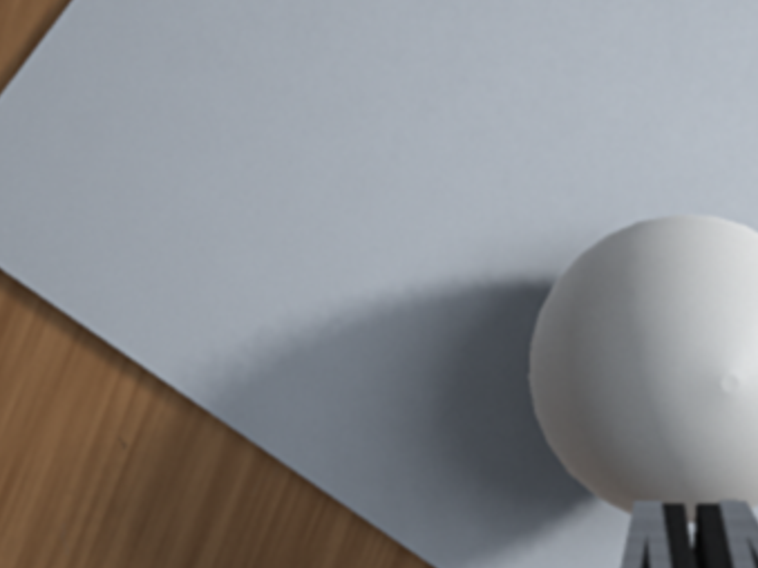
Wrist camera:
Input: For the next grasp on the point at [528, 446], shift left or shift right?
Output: Left
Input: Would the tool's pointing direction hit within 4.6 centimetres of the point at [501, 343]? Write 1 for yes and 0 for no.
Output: 1
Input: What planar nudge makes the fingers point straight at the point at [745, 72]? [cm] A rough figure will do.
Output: 2 centimetres right, then 2 centimetres up
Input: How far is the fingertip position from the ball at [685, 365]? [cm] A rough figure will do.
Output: About 4 centimetres
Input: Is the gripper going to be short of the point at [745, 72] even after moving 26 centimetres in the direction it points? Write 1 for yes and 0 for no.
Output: 0
